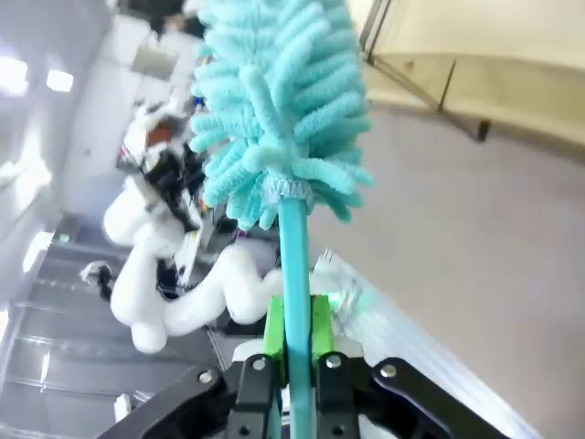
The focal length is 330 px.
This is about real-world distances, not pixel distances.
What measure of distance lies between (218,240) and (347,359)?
8.397 feet

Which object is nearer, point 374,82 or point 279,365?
point 279,365

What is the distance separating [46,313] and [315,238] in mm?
4138

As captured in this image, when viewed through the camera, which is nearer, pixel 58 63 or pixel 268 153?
pixel 268 153

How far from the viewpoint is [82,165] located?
525.2cm

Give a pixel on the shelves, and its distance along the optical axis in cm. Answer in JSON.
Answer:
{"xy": [512, 82], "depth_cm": 39.5}

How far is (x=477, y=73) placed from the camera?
0.451 m

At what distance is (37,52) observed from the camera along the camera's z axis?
228.1cm

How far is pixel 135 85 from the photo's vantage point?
17.421 ft

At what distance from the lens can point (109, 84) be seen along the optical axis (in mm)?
5048

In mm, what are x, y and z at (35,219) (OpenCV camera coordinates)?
(-3706, -107, 3741)

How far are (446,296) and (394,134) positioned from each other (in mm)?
432

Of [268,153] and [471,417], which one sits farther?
[268,153]

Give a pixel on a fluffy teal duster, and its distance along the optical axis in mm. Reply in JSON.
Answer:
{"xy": [275, 110], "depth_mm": 110}

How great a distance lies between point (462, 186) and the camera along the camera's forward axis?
0.625 m

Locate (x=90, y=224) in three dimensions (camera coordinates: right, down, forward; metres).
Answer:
(-3.792, -0.036, 5.393)

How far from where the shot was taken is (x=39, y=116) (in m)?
3.004

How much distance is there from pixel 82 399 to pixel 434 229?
13.069 ft

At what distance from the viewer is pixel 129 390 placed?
3315mm
